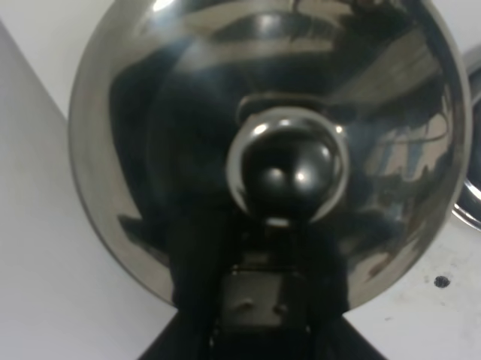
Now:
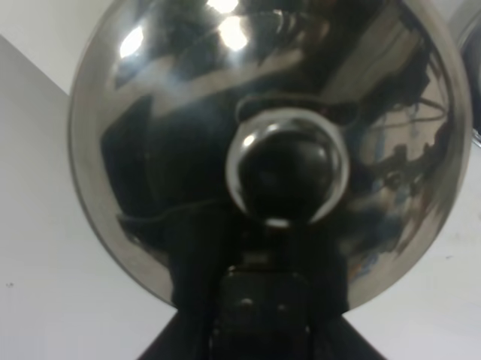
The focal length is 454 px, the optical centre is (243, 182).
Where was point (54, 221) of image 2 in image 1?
out of view
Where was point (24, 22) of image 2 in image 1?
out of view
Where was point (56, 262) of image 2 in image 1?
out of view
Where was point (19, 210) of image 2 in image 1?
out of view
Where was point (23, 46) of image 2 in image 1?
[2, 5]
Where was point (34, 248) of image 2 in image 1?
out of view
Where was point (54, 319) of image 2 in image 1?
out of view
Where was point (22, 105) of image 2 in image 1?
out of view
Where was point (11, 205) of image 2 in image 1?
out of view
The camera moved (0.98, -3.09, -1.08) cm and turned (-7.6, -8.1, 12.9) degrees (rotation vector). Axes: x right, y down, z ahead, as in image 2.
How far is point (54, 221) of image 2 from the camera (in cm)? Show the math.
In image 1: out of view, so can't triangulate
Depth by eye ≈ 37.4 cm
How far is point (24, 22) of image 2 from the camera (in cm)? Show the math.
In image 1: out of view, so can't triangulate
Depth by eye ≈ 31.6 cm
